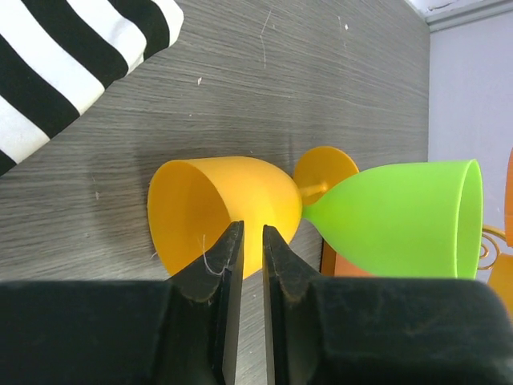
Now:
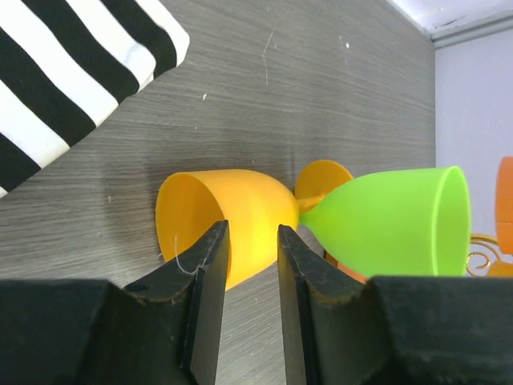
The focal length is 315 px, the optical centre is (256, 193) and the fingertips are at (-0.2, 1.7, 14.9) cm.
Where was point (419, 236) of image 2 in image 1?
[440, 237]
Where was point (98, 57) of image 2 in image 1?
[80, 34]
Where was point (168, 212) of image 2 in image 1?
[162, 206]
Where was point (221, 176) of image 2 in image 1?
[221, 164]
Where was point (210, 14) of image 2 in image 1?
out of view
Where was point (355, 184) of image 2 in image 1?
[366, 176]
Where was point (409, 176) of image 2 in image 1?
[427, 169]
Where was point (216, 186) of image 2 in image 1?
[215, 175]
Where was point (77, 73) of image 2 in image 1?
[56, 53]
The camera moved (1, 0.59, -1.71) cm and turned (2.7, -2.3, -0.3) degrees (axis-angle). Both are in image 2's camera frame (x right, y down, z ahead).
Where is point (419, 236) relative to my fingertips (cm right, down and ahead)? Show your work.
Same point in image 1: (440, 237)
Lens distortion: small
Corrected for the turn = (440, 237) rotated by (-2.7, 2.3, 0.3) degrees = (459, 255)
Shift in x = 459 - 419 = 40 px
Pixels from centre = 459 - 256 = 203 px
Depth = (focal length × move right - pixels from centre × move ahead) / shift = (315 × 1 - 203 × (-1.71)) / 40 = (315 - (-347.13)) / 40 = 662.13 / 40 = 16.6 cm
Right of the camera = (x - centre x) × depth / focal length = (419 - 256) × 16.6 / 315 = 8.6 cm
Down from the camera = (y - centre y) × depth / focal length = (236 - 193) × 16.6 / 315 = 2.3 cm
Offset = (right, down, depth) - fingertips = (8.6, 2.3, 16.6) - (-0.2, 1.7, 14.9) = (8.8, 0.6, 1.7) cm
Between the fingers? no
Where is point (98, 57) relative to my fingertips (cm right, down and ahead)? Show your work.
Same point in image 1: (80, 34)
Lens distortion: small
Corrected for the turn = (80, 34) rotated by (-2.7, 2.3, 0.3) degrees = (101, 54)
Shift in x = 101 - 98 = 3 px, too small to triangulate
Depth ≈ 18.6 cm
Right of the camera ≈ -9.5 cm
Down from the camera ≈ -8.2 cm
Offset = (right, down, depth) - fingertips = (-9.5, -8.2, 18.6) - (-0.2, 1.7, 14.9) = (-9.3, -9.9, 3.7) cm
Between the fingers? no
